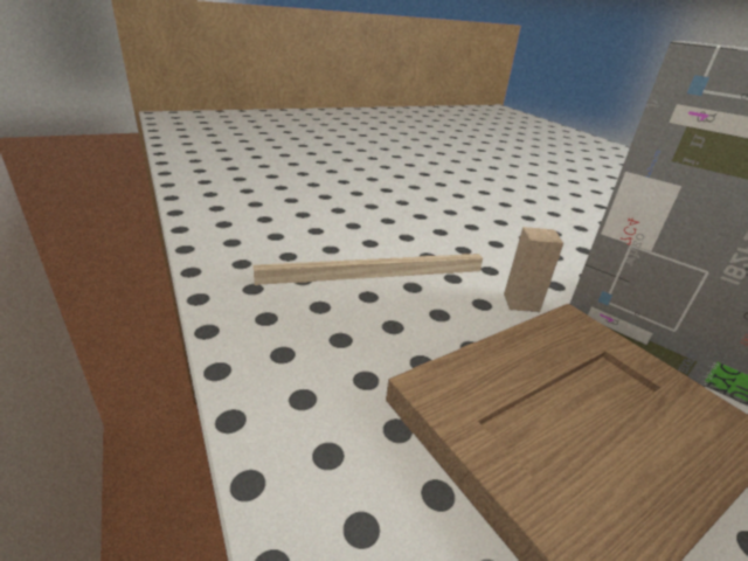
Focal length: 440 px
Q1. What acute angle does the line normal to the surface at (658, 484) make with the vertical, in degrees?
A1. approx. 0 deg

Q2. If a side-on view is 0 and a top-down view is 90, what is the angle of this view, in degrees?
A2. approx. 32 deg

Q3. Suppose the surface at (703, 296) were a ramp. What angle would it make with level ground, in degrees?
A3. approx. 90 deg

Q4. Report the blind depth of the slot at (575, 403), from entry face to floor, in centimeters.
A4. approx. 0.7 cm

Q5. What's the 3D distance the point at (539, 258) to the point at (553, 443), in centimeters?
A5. approx. 17.6 cm

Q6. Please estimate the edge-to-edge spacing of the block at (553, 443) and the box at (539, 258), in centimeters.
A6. approx. 1.9 cm

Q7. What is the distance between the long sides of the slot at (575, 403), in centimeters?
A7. approx. 4.5 cm

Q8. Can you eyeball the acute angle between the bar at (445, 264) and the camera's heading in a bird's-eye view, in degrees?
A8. approx. 74 deg

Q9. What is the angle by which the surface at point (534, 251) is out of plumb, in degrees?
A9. approx. 0 deg

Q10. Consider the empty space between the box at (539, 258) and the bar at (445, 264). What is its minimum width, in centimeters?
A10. approx. 4.7 cm

